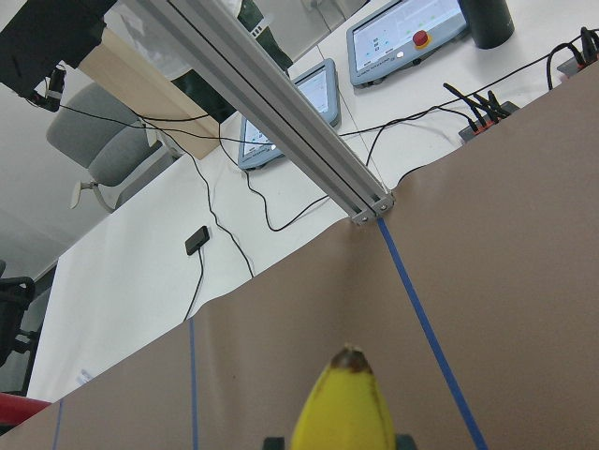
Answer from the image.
the surface at x=135, y=355 ↔ the surface at x=584, y=74 distance	0.872 metres
true distance the surface at x=249, y=217 to the surface at x=466, y=132	0.509 metres
camera depth of the surface at x=135, y=355	0.845 metres
front-most of the surface at x=541, y=432, the surface at x=270, y=290	the surface at x=541, y=432
distance camera to the surface at x=218, y=26	0.410 metres
the surface at x=584, y=74 observed depth	0.550 metres
measured distance the surface at x=218, y=26 to the surface at x=541, y=432	0.490 metres
the surface at x=249, y=217 distance to camera	1.010 metres
